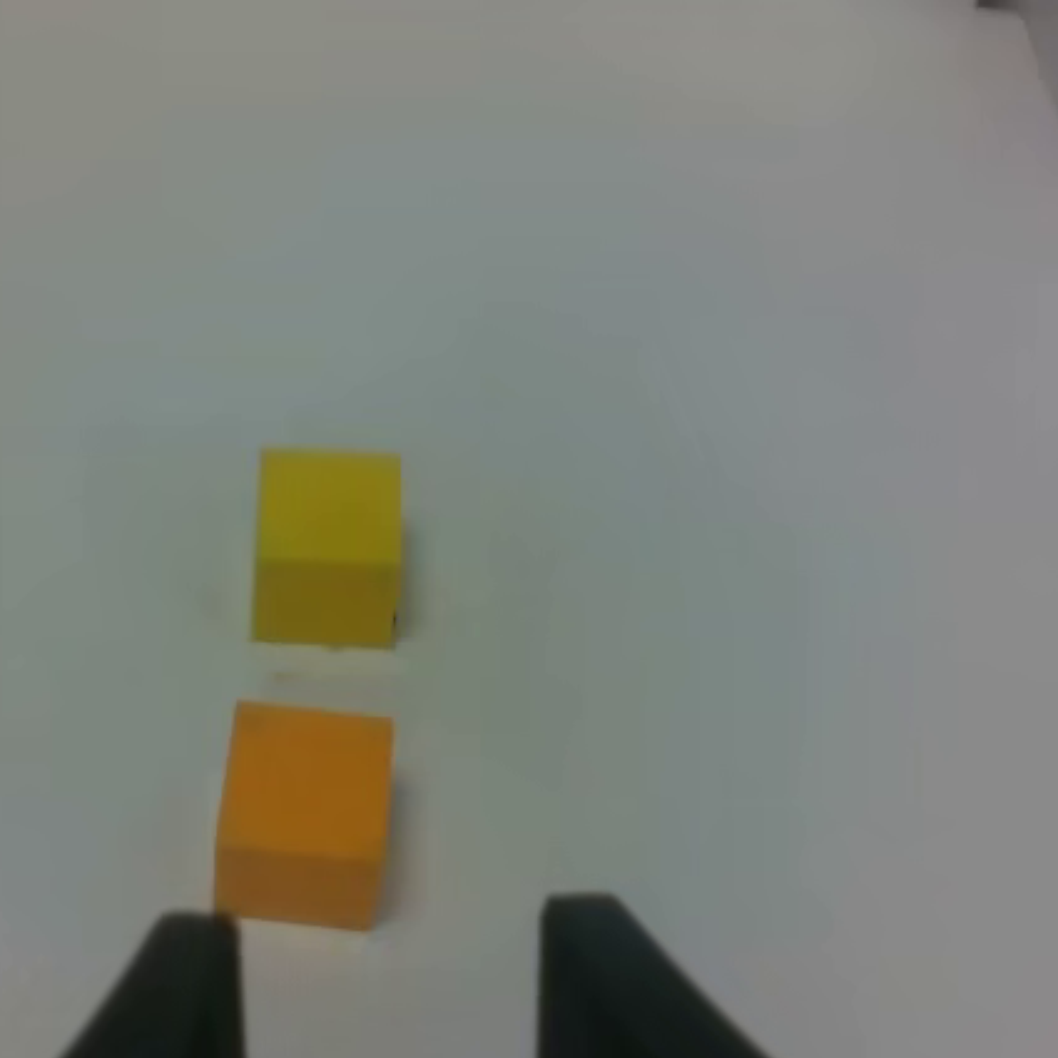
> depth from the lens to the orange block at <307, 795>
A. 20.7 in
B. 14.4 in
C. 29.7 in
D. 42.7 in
B
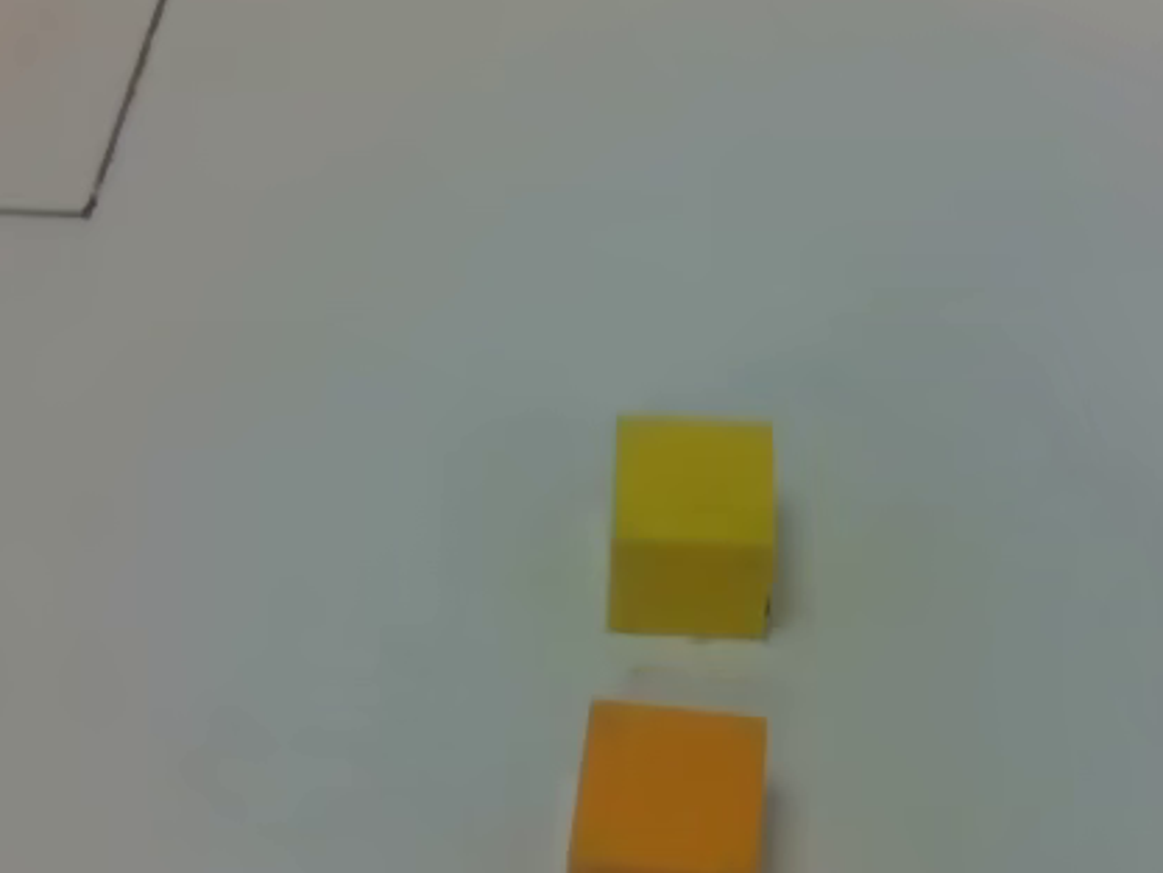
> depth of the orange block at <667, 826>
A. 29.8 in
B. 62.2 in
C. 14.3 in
C
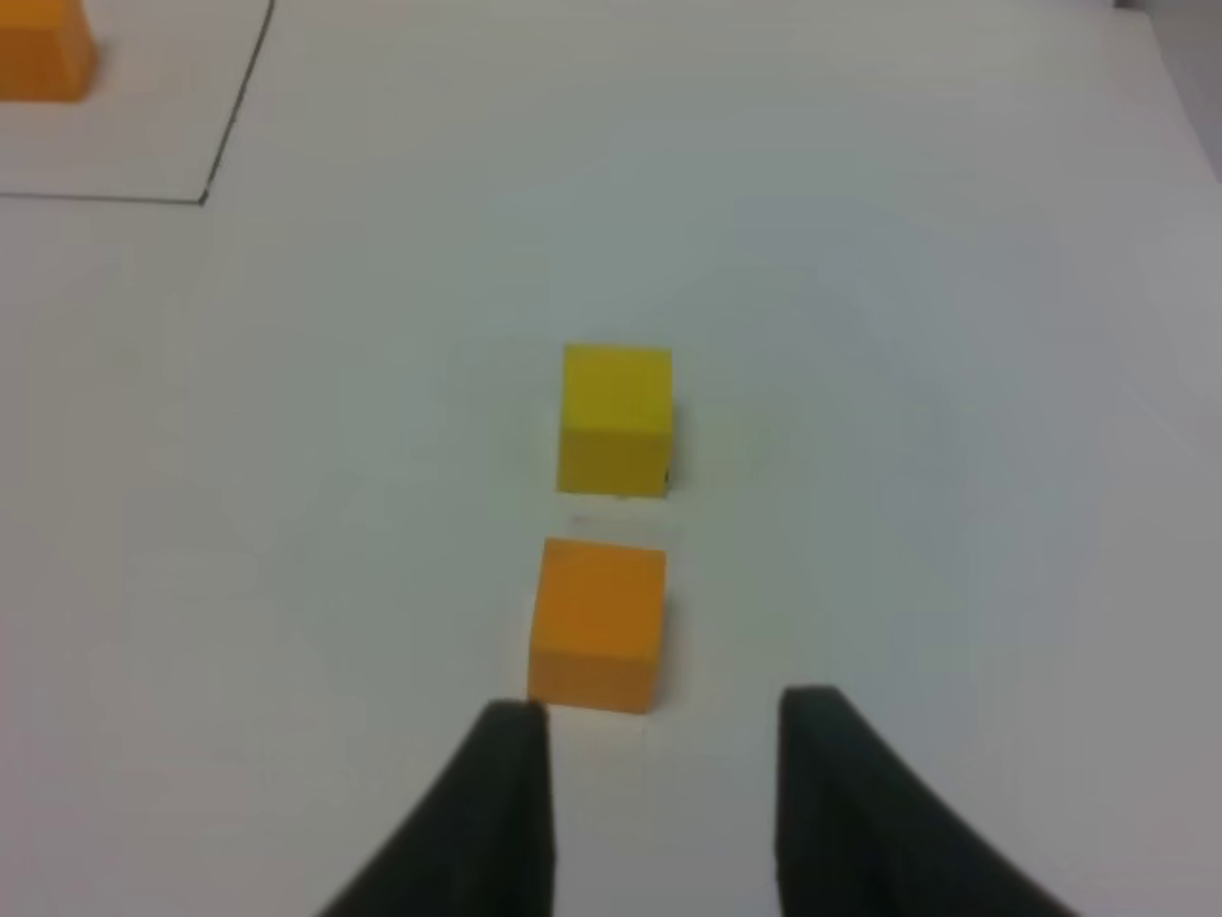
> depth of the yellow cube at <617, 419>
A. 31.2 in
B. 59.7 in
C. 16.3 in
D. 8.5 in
C
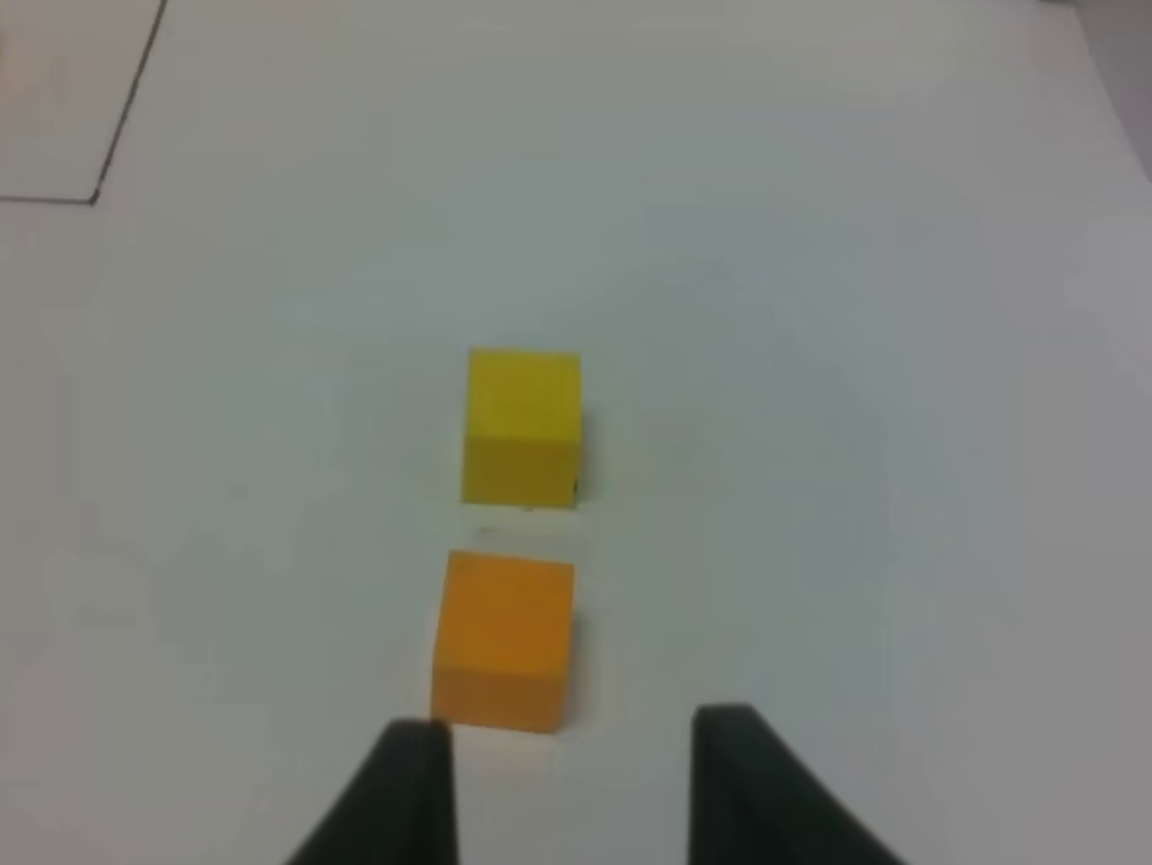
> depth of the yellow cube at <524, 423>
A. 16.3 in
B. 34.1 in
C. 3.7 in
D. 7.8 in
A
